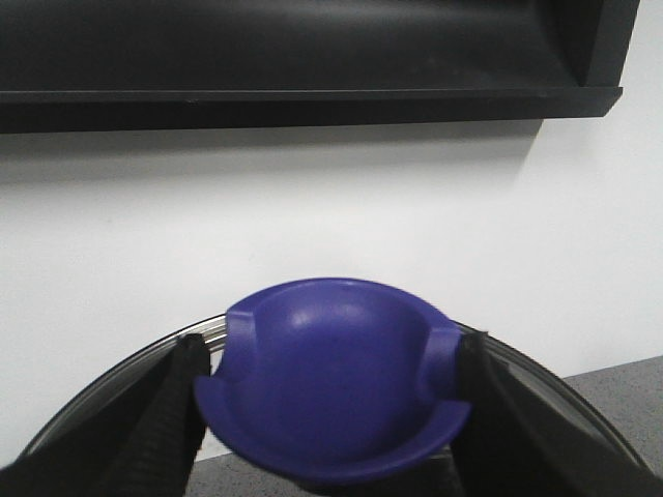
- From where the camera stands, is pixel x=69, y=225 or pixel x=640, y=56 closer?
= pixel x=69, y=225
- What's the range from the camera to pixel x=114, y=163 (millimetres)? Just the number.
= 354
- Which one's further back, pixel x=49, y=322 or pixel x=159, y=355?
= pixel x=49, y=322
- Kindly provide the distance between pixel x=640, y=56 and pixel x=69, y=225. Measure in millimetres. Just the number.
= 503
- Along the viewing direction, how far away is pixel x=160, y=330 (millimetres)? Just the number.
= 406
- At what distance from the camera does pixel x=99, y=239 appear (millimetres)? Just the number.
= 367
